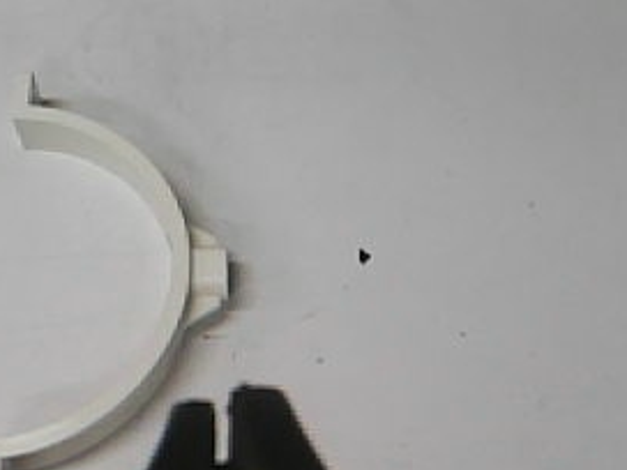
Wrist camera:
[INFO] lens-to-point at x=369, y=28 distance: 42 cm
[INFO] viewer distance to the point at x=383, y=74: 41 cm
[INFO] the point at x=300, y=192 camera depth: 39 cm
